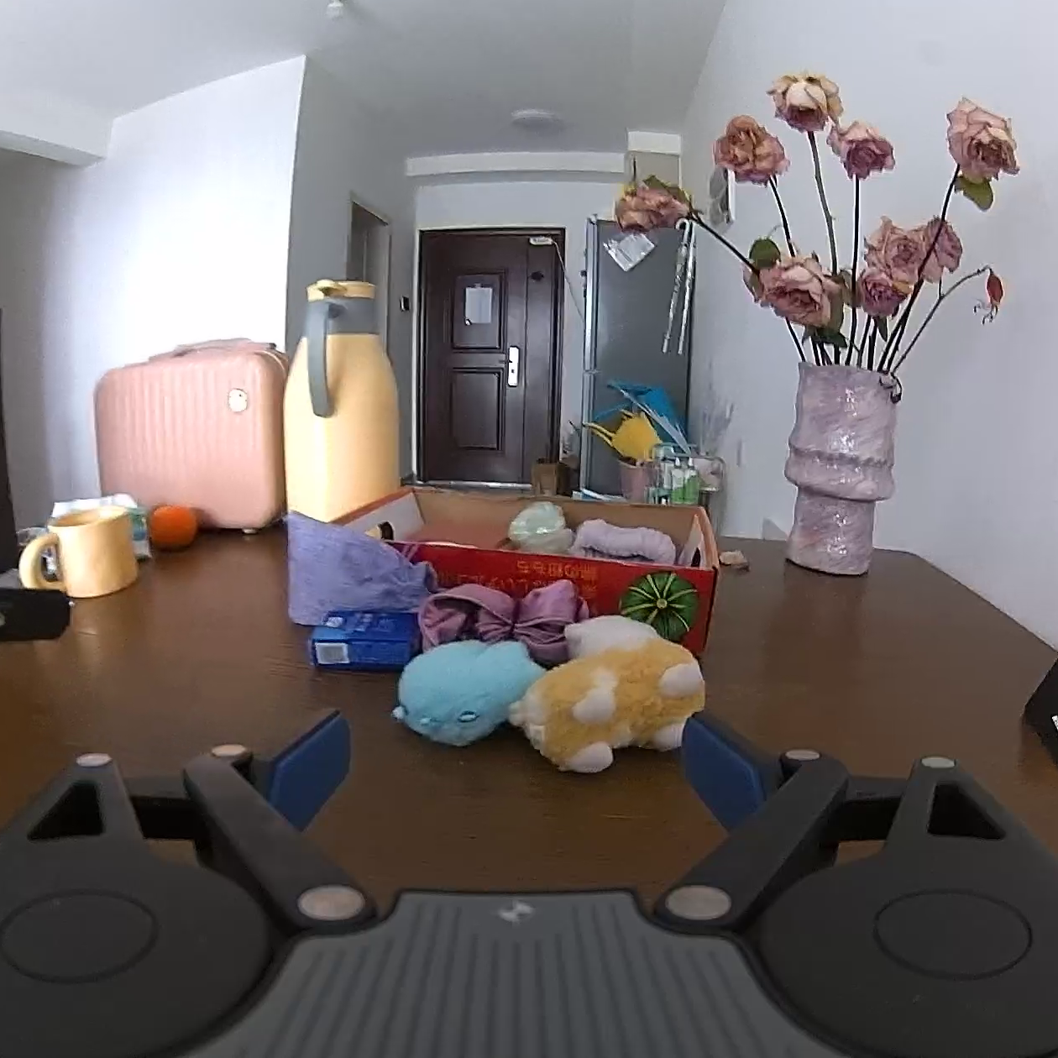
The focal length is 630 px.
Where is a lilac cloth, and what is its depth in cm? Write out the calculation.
Location: (467, 612)
Endpoints: (421, 629), (577, 621)
Span in the image = sqrt((577 - 421)^2 + (629 - 621)^2) = 156 px
True span ≈ 10.5 cm
Distance from the camera = focal length * true span / span in the image = 630 * 10.5 / 156 = 42.4 cm
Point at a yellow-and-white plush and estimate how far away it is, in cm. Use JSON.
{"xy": [631, 688], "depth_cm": 32.1}
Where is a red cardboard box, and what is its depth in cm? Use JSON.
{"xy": [416, 517], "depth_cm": 70.4}
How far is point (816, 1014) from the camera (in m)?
0.04
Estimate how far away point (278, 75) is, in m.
2.30
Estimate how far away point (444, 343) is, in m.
4.84
